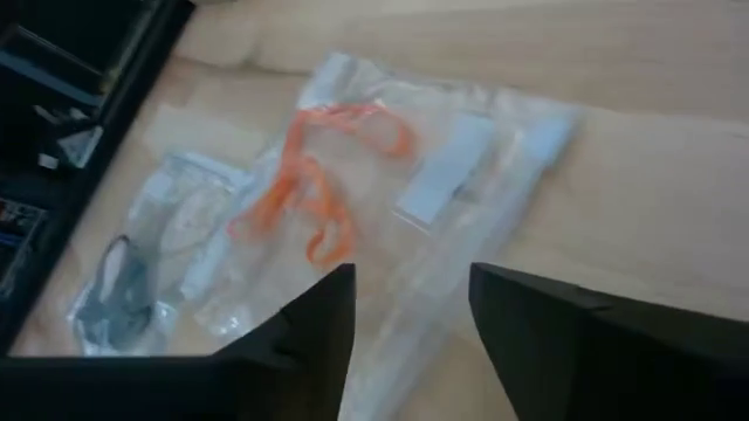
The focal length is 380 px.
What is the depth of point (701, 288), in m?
0.095
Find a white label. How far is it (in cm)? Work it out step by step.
Pixel: (448, 164)
Endpoints: (410, 215), (485, 118)
Size in the image = √((485 − 410)² + (215 − 118)²) = 123 px
Physical size ≈ 4.9 cm
Depth = focal length × physical size ÷ size in the image = 380 × 4.9 ÷ 123 = 15.1 cm
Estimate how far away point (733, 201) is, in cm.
9.7
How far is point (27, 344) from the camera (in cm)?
37.8
